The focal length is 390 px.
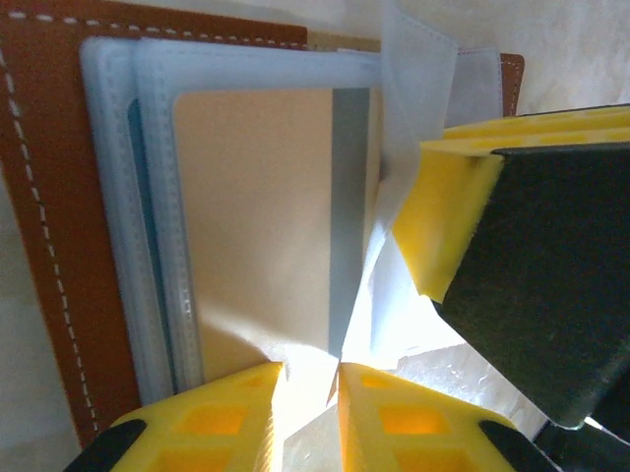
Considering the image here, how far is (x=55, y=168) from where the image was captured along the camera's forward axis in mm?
59

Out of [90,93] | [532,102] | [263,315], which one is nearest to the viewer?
[90,93]

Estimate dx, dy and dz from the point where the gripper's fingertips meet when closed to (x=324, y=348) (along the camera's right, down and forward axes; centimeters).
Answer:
(0.3, -0.6, 0.8)

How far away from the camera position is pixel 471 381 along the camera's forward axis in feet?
0.689

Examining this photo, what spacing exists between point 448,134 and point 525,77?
0.283 feet

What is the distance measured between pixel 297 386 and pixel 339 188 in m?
0.051

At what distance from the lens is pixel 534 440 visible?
35.9 cm

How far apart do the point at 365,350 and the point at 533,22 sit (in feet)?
0.479

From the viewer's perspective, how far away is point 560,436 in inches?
14.66

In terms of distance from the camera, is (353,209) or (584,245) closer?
(584,245)

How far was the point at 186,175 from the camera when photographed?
65 millimetres

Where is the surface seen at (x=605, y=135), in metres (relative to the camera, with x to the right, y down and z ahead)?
(0.058, -0.020, 0.075)

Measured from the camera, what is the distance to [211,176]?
67 millimetres

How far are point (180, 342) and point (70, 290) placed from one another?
0.021 m

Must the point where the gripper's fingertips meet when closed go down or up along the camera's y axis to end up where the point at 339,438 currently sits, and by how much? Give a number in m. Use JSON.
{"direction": "down", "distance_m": 0.038}

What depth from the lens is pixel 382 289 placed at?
0.118m

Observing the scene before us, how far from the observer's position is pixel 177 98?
0.199ft

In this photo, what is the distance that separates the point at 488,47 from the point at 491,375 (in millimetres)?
181

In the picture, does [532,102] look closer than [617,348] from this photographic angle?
No

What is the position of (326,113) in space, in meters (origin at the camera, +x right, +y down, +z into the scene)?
(0.004, -0.026, 0.080)

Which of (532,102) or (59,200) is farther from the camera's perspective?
(532,102)

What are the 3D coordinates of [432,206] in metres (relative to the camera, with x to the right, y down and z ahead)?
(0.026, -0.007, 0.081)

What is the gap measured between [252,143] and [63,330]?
0.151 ft

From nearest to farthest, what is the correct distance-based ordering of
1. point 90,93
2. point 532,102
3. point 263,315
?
point 90,93, point 263,315, point 532,102

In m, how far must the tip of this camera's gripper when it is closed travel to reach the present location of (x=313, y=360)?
0.007

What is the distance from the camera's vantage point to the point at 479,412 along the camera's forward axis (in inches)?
2.61

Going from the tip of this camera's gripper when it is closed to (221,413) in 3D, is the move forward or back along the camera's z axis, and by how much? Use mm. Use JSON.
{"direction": "back", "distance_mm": 23}
